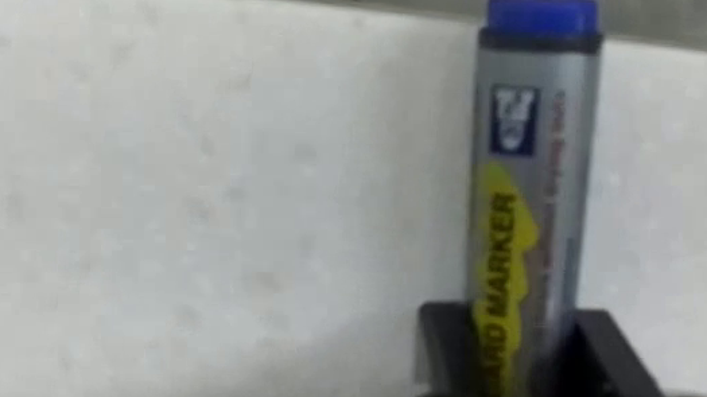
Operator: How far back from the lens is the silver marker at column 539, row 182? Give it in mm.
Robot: Roughly 150 millimetres.
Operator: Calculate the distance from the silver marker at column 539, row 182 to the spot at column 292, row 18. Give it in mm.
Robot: They're about 47 millimetres apart.
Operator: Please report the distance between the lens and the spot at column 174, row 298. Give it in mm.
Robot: I'd say 171 millimetres.
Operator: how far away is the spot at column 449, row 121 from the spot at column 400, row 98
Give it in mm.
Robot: They're about 9 millimetres apart.
